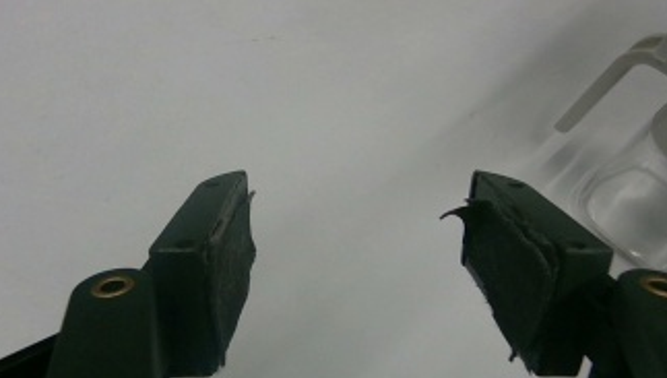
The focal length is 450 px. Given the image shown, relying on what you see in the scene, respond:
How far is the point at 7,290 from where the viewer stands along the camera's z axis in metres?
0.21

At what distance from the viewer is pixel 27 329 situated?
0.20 meters

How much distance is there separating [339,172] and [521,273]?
196mm

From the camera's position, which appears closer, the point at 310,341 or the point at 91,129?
the point at 310,341

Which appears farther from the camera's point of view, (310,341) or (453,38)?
(453,38)

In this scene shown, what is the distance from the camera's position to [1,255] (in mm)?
224

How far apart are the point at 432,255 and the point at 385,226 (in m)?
0.03

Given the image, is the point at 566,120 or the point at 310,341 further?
the point at 566,120

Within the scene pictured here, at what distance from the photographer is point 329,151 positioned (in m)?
0.28

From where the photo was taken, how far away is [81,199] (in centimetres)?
24.7

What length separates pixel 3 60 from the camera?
0.30m

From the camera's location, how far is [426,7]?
38.2 centimetres

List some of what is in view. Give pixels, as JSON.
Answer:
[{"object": "container", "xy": [655, 197]}]

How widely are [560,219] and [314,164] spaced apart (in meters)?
0.20

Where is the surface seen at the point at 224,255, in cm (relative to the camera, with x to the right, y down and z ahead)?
(-2.0, 1.2, 8.2)

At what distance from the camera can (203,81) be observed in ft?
1.01

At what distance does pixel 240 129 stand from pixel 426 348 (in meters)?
0.17

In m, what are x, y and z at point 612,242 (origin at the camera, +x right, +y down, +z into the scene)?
(0.163, 0.032, 0.262)
